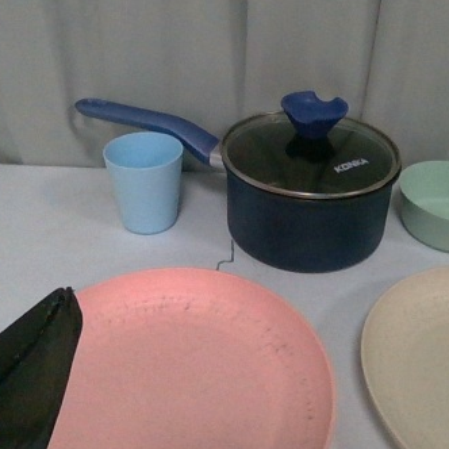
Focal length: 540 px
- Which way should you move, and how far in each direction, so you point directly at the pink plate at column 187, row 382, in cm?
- Left by 4.6 centimetres, down by 25.4 centimetres
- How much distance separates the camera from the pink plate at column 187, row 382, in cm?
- 39.2 centimetres
